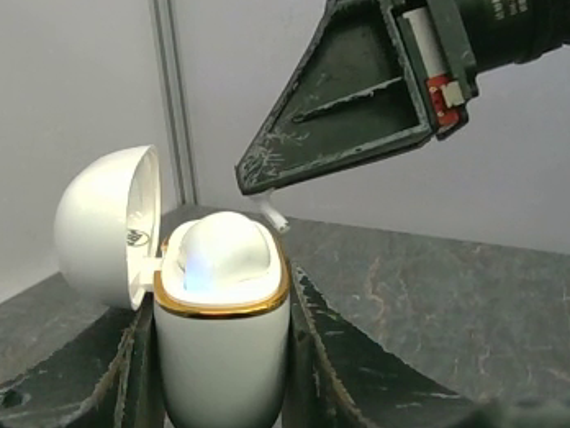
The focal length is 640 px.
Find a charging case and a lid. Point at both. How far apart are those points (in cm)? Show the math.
Charging case: at (217, 281), depth ≈ 9.8 cm
Lid: at (107, 218), depth ≈ 10.1 cm
Gap across the image ≈ 2.0 cm
Depth gap = 10.1 - 9.8 = 0.3 cm
Total distance = √(gap across the image² + depth gap²) = √(2.0² + 0.3²) = 2.0 cm
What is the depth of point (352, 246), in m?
0.818
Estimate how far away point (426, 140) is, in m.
0.260
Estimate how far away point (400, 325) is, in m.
0.630
